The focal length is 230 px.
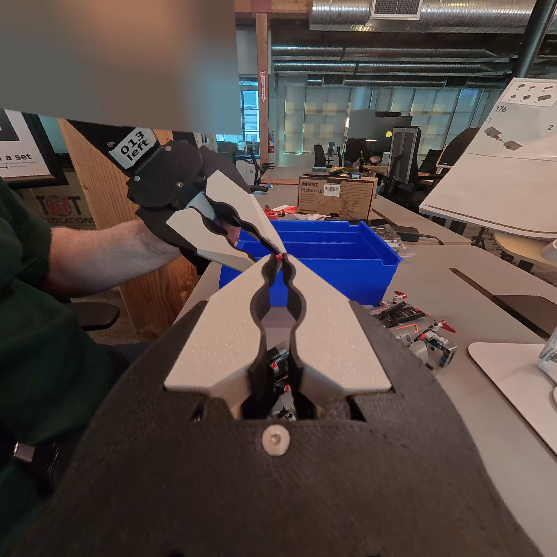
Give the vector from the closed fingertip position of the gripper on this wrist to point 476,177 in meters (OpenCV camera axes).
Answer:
(0.266, -0.122, 0.163)

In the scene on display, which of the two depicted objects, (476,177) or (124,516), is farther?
(476,177)

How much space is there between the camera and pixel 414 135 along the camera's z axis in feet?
4.402

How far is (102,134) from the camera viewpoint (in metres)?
0.165

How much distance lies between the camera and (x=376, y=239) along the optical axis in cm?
44.8

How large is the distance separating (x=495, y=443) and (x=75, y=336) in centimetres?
45.1

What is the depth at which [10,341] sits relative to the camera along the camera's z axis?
0.190 m

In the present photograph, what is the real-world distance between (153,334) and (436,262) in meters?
0.856

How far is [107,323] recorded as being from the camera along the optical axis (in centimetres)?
47.4

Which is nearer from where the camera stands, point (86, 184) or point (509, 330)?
point (509, 330)

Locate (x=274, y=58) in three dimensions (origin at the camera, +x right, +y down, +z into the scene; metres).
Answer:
(-0.083, -4.666, 4.962)

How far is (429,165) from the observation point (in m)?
3.662

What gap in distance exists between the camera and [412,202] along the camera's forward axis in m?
2.363

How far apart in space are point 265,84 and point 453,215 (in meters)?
5.215

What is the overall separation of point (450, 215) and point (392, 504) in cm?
36.9

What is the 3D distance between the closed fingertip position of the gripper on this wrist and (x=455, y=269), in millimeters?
594

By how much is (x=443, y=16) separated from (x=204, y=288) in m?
5.318

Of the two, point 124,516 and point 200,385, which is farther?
point 200,385

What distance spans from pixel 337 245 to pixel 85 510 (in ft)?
1.842

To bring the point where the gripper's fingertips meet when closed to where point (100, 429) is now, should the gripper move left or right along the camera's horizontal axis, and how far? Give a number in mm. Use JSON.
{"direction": "left", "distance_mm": 42}

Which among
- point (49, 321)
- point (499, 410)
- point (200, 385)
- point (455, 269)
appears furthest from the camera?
point (455, 269)

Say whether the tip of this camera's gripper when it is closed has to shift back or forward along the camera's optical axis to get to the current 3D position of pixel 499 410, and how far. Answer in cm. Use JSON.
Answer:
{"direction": "forward", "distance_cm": 10.9}

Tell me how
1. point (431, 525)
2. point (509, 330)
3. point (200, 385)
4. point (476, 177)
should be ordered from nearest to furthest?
point (431, 525)
point (200, 385)
point (476, 177)
point (509, 330)

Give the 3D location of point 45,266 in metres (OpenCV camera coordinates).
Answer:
(-0.301, -0.015, 0.303)

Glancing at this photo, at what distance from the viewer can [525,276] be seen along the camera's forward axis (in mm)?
535

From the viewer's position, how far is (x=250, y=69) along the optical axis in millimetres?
4841

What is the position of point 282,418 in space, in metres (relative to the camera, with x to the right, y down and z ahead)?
(0.004, 0.132, 0.221)
